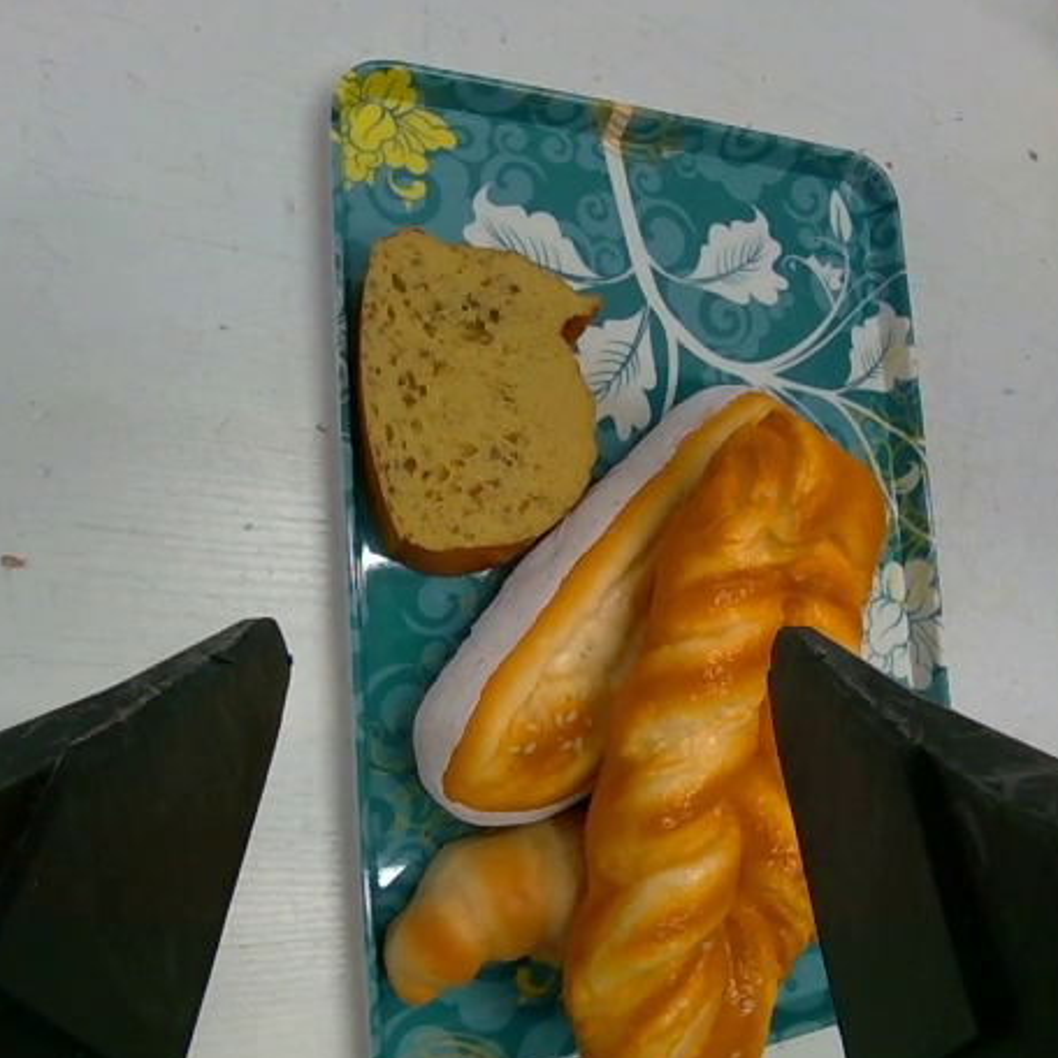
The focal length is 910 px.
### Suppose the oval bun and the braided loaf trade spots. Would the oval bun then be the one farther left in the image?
No.

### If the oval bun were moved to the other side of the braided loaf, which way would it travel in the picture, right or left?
Right.

